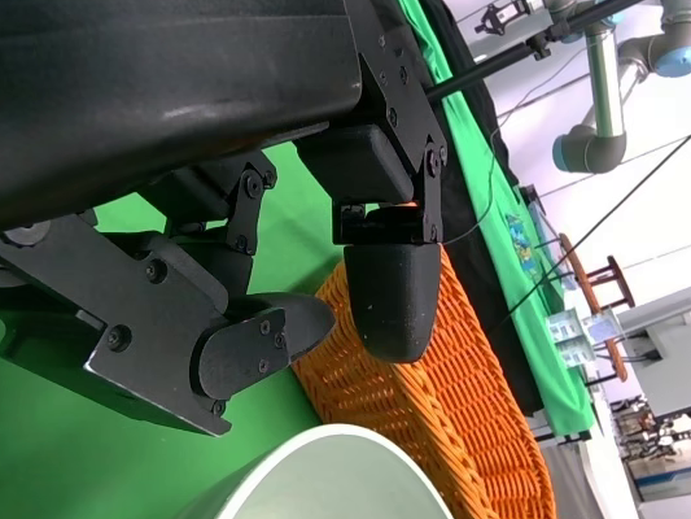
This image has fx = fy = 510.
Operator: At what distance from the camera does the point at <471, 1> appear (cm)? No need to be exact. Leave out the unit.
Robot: 154
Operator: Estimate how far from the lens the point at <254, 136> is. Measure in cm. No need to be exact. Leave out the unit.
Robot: 7
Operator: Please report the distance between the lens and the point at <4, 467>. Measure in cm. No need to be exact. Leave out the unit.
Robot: 17
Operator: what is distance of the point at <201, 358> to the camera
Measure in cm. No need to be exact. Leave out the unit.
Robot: 9
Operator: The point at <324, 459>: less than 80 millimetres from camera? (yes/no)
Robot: No
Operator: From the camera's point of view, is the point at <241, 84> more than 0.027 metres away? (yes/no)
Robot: Yes
